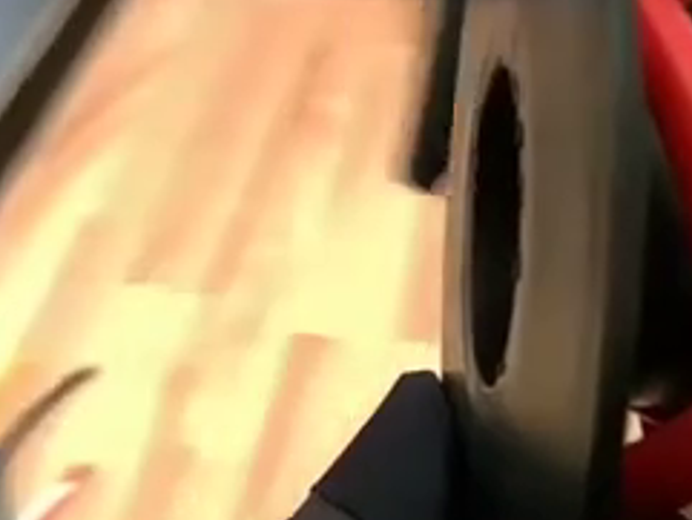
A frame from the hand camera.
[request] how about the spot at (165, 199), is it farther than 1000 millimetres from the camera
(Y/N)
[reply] N
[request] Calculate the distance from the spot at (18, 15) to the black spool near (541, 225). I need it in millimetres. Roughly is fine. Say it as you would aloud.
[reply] Two thousand two hundred fourteen millimetres
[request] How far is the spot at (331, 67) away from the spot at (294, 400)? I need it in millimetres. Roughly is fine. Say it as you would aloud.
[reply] Two hundred thirty-four millimetres
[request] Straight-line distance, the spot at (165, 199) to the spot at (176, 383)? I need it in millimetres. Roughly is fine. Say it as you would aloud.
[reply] One hundred nineteen millimetres
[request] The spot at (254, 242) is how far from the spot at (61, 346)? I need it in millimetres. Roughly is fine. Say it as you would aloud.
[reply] One hundred seven millimetres
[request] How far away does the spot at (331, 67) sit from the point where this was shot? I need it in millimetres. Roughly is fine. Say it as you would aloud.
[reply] Five hundred sixty-five millimetres
